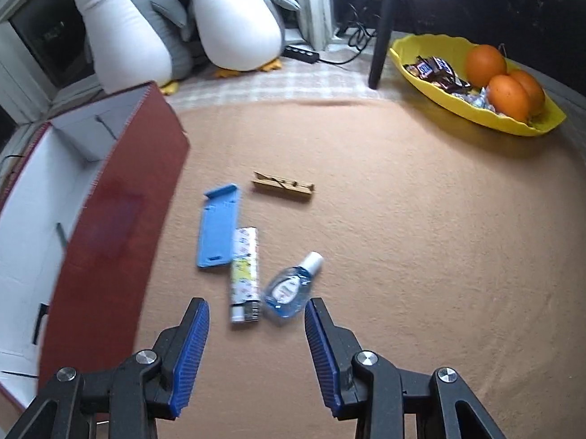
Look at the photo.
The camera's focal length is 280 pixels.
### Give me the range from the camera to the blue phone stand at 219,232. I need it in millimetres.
Around 245 millimetres.

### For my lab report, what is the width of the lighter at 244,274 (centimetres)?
Somewhere near 2.3 centimetres.

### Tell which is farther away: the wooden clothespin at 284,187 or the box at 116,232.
The farther one is the wooden clothespin.

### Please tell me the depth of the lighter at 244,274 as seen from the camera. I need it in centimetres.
It's about 22.2 centimetres away.

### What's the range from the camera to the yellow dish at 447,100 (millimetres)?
Close to 229 millimetres.

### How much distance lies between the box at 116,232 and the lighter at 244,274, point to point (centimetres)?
It's about 10.9 centimetres.

